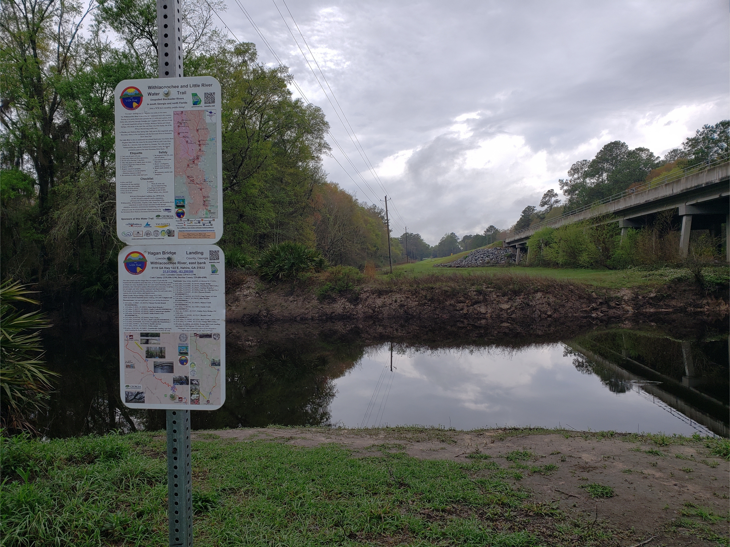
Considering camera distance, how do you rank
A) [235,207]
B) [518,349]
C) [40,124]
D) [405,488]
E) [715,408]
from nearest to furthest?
[405,488] → [715,408] → [518,349] → [40,124] → [235,207]

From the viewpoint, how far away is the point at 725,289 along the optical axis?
19.7m

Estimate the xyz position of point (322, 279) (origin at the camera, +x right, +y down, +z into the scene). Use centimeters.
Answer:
(-250, 36, 2337)

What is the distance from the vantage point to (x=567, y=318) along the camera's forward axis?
20.2 m

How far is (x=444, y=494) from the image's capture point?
3.75m

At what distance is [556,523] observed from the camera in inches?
129

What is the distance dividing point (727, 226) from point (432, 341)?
20.8 m

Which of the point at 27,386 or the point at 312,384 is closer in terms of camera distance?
the point at 27,386

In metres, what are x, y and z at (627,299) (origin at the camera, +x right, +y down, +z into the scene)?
(13.62, 1.36, 20.85)

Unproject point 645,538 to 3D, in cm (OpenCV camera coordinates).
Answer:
(216, 205, 309)

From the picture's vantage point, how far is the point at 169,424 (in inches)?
75.7

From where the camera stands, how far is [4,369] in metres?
5.19

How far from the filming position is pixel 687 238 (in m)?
25.3

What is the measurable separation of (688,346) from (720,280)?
8972 mm

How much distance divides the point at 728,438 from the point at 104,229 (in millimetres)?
23166

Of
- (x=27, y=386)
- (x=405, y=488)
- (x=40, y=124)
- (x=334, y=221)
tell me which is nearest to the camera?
(x=405, y=488)

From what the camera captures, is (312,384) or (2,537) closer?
(2,537)

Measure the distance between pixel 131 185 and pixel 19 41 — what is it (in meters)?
25.8

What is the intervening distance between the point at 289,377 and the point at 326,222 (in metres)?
36.1

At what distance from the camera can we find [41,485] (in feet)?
10.7

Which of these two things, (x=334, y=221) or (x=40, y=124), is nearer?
(x=40, y=124)

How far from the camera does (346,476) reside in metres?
4.18

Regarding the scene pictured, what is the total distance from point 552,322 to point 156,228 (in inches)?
814
